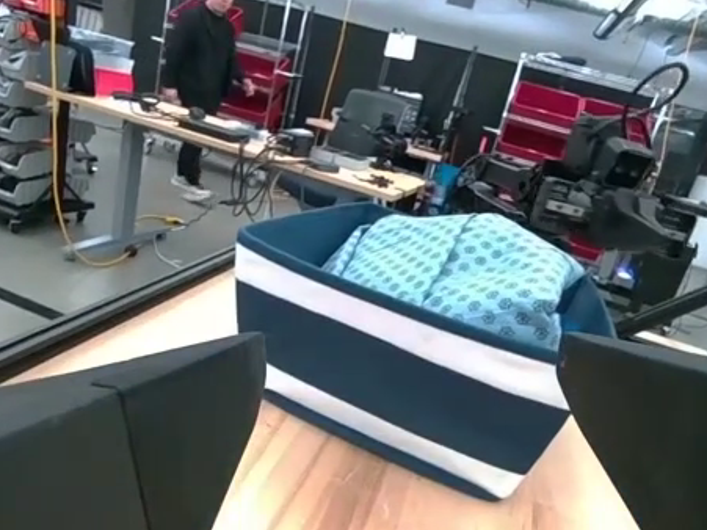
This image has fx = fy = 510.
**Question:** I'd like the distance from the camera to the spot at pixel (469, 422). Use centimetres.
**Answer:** approx. 33.6 centimetres

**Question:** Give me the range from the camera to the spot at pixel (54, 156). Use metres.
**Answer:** approx. 2.569 metres

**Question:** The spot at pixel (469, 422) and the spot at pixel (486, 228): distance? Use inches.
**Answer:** approx. 7.2 inches

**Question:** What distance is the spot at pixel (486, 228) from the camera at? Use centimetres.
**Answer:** approx. 45.0 centimetres

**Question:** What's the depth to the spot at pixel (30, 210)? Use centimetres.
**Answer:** approx. 266.3 centimetres

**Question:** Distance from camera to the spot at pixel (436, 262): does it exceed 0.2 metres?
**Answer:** yes

